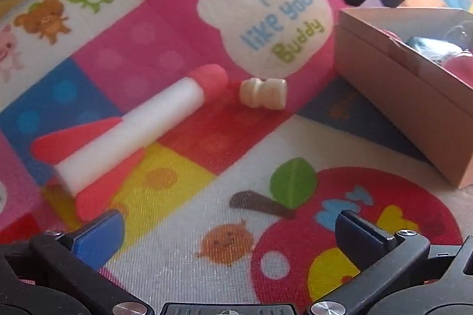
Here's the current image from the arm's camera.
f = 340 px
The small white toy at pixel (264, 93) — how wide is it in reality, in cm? 2.4 centimetres
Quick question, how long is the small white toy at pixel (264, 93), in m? 0.040 metres
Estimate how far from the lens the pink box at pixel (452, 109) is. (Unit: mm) 177 millimetres
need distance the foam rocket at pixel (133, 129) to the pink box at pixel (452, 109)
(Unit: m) 0.213 metres
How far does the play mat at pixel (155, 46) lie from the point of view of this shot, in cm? 30.7 centimetres
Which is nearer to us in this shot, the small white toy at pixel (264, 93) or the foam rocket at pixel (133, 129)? the foam rocket
